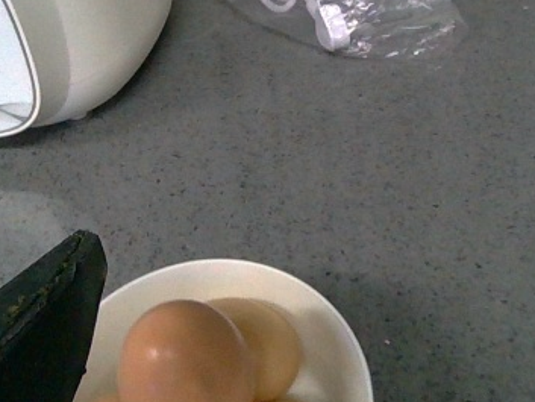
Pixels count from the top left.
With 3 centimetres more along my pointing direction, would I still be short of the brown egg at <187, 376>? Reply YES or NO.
YES
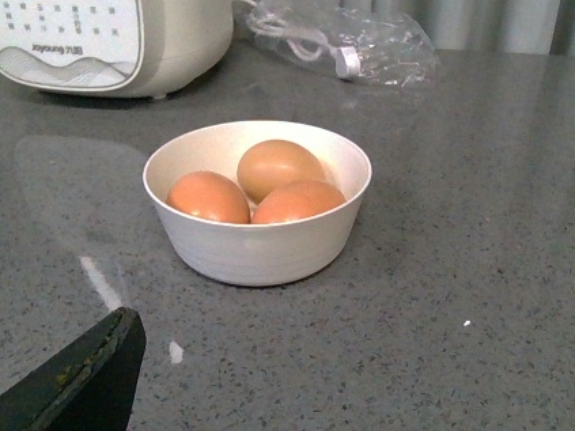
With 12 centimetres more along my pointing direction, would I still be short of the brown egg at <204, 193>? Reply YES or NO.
YES
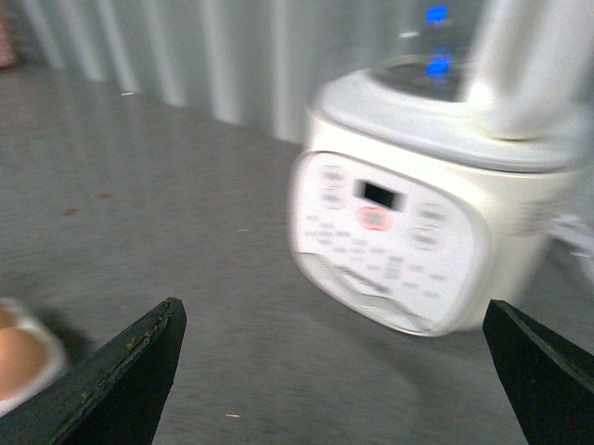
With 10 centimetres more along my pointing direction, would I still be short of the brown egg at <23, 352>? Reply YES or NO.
NO
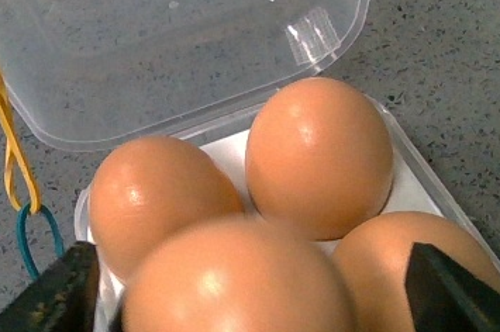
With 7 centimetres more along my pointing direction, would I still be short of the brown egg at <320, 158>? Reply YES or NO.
NO
